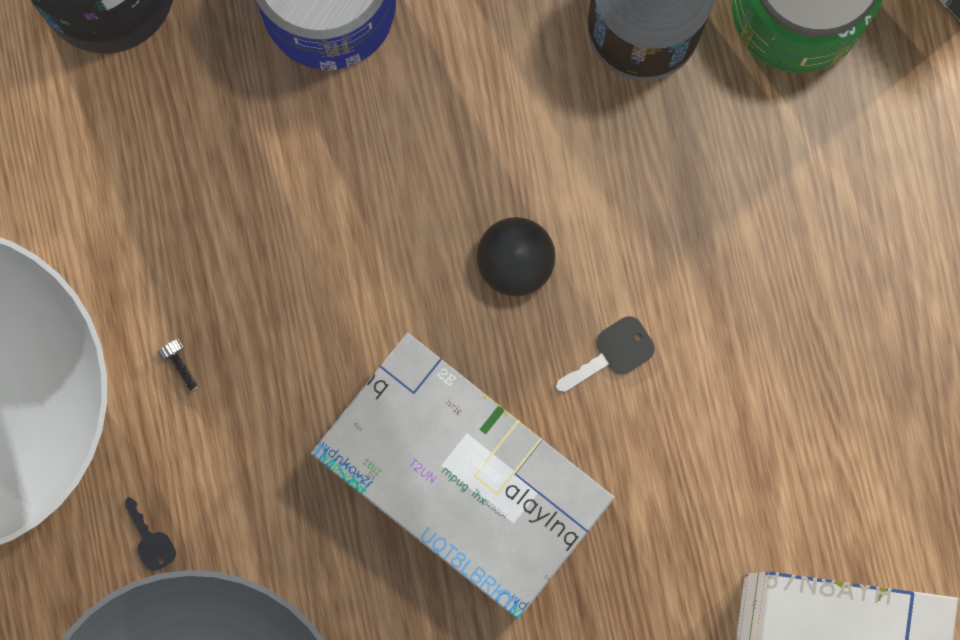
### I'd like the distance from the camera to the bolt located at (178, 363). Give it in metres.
1.80

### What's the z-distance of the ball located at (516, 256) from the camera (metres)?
1.77

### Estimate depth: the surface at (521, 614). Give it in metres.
1.73

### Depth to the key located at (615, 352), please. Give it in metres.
1.81

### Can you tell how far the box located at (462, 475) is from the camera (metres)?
1.74

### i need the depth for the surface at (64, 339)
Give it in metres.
1.79

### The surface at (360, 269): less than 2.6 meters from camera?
yes

